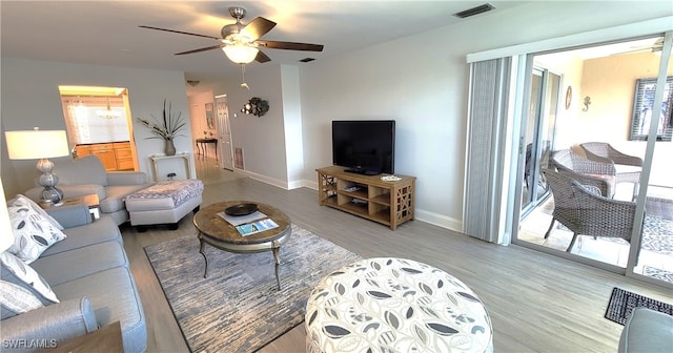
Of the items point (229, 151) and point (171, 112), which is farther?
point (229, 151)

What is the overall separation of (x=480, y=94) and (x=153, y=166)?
5.72 m

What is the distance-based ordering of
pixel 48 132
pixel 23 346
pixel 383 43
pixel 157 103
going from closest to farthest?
1. pixel 23 346
2. pixel 48 132
3. pixel 383 43
4. pixel 157 103

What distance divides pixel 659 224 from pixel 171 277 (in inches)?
168

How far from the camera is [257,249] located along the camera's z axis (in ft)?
7.46

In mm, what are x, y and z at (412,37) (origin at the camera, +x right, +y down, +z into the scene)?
(929, -1697, 3574)

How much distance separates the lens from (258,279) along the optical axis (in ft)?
8.39

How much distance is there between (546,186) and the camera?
3129 mm

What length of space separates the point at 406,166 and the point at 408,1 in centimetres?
202

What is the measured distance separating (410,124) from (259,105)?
10.6ft

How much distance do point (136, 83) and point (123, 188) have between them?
2400 mm

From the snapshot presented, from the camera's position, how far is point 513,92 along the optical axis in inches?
113

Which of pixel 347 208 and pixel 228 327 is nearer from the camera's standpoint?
pixel 228 327

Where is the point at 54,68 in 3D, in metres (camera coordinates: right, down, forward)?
(-4.39, -1.67, 4.56)

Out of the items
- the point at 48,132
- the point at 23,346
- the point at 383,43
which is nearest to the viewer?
the point at 23,346

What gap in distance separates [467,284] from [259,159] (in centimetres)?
506

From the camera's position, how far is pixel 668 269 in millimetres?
2434

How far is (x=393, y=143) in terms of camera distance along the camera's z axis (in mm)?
3760

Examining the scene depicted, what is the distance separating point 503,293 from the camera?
2311mm

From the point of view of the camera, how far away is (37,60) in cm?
441

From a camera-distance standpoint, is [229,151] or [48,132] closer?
[48,132]

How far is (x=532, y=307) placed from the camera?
2.14 meters

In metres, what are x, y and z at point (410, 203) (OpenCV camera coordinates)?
(0.96, 0.35, 3.82)
